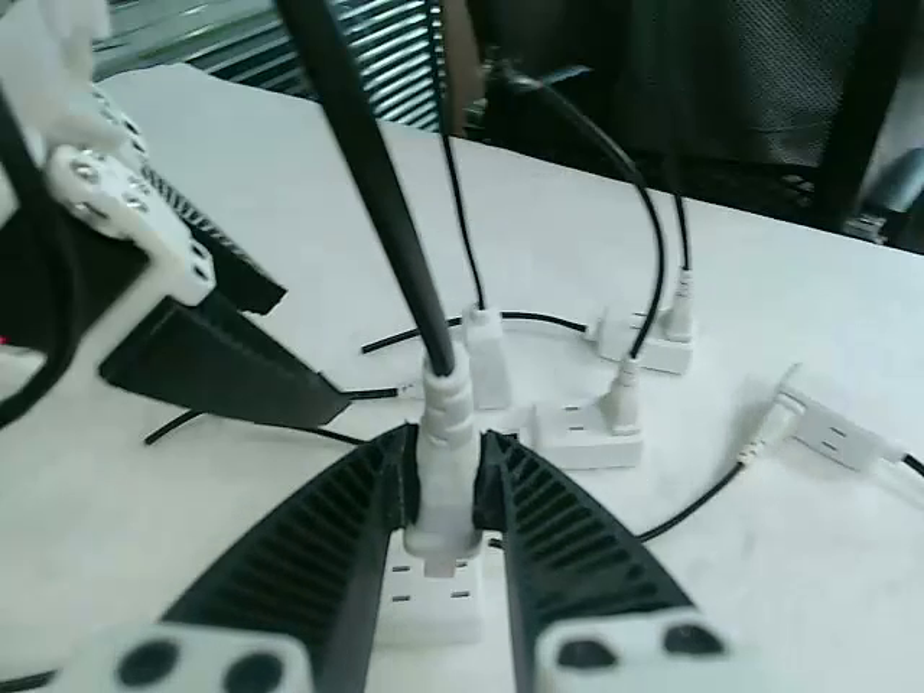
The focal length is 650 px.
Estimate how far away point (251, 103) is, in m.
0.63
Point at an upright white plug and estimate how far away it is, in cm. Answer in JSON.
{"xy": [443, 406], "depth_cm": 11.5}
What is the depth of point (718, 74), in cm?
58.4
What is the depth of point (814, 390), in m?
0.30
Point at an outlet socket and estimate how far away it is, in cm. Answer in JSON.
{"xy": [430, 598], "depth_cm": 25.5}
